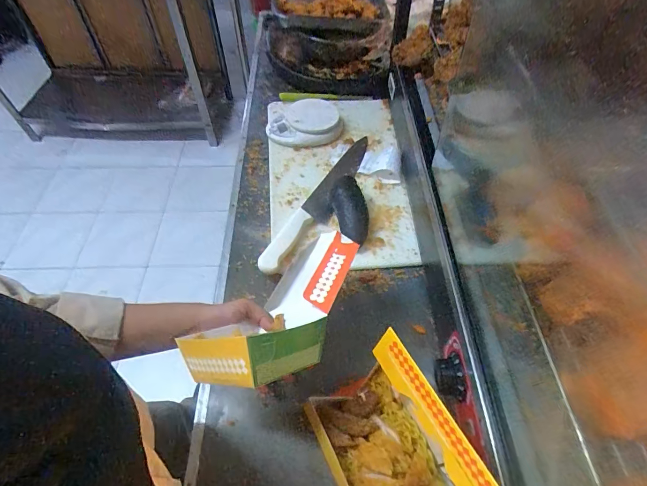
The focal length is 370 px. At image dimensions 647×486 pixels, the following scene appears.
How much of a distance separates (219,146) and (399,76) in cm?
141.3

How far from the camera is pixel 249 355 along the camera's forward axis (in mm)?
307

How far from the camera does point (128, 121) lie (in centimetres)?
192.1

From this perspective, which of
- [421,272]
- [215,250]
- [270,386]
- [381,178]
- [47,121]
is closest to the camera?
[270,386]

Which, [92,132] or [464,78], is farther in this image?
[92,132]

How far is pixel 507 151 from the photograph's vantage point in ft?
2.259

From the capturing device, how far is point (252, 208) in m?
0.665

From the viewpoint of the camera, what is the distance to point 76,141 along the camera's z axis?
6.608 ft

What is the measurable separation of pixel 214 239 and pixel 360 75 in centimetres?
107.4

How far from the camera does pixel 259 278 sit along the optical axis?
0.569 metres

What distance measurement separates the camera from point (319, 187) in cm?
65.4

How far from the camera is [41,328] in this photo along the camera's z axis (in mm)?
267

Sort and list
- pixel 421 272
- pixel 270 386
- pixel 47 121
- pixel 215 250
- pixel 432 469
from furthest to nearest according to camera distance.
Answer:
pixel 47 121
pixel 215 250
pixel 421 272
pixel 270 386
pixel 432 469

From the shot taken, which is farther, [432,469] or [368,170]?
[368,170]

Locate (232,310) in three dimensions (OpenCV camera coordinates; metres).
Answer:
(-0.105, 0.078, 0.426)

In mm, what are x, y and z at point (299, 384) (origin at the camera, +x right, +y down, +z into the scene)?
(-31, 182, 474)

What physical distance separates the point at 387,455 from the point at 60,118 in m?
2.423

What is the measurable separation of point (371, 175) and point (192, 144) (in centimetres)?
148.7

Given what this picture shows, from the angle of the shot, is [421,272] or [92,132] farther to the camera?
[92,132]

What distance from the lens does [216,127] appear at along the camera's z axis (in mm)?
2058

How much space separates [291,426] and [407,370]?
18.6cm

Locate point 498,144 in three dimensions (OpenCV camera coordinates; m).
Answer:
(0.323, -0.181, 0.683)

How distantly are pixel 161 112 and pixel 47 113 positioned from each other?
69.4 cm
